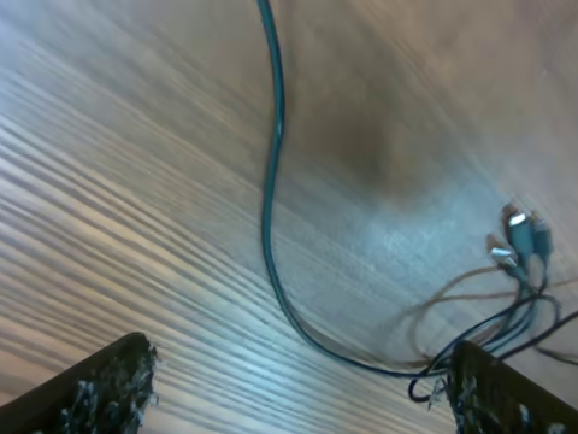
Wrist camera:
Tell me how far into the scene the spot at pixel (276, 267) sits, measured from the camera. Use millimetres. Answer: The camera is 209 millimetres from the spot at pixel (276, 267).
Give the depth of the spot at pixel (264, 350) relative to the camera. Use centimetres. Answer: Around 24 centimetres.
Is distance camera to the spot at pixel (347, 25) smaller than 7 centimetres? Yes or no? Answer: No
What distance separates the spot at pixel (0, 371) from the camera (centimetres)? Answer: Maybe 21 centimetres.
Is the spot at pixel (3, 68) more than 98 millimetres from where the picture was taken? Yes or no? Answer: Yes
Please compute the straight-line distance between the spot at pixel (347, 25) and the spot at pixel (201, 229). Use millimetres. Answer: Just about 110 millimetres.
